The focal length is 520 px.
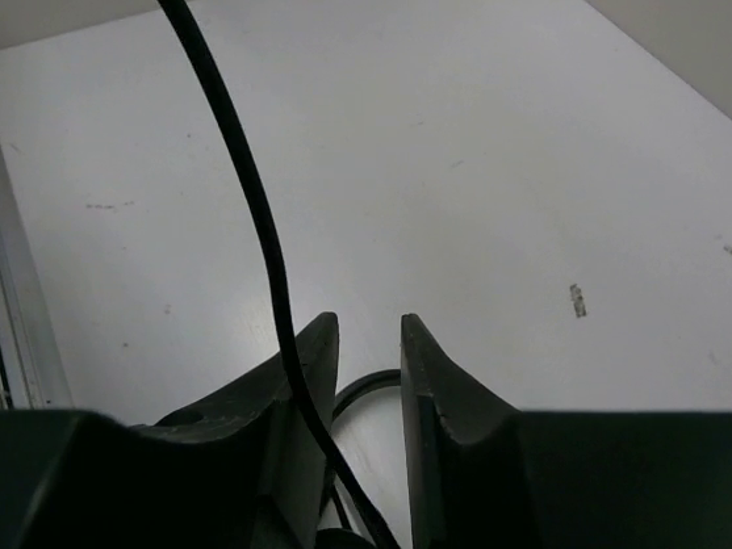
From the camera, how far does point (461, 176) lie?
49.1 centimetres

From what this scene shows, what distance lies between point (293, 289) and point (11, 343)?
8.56 inches

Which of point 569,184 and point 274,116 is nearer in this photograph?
point 569,184

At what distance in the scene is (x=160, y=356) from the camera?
396mm

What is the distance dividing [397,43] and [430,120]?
0.13 m

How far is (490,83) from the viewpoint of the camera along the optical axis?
0.56 m

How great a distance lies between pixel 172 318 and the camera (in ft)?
1.35

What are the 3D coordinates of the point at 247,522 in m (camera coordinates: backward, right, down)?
(-0.065, -0.015, 0.030)

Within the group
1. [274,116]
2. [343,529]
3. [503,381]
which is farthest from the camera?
[274,116]

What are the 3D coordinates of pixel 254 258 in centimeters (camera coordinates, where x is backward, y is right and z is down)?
(-44.1, -9.4, -1.4)

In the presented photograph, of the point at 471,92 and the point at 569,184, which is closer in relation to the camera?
the point at 569,184

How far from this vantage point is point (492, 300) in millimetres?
426

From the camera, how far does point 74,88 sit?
536 millimetres

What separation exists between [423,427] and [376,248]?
0.38 m

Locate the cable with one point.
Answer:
(245,171)

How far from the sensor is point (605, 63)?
0.59 metres

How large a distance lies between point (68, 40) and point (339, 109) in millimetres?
319

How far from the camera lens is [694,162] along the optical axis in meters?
0.51
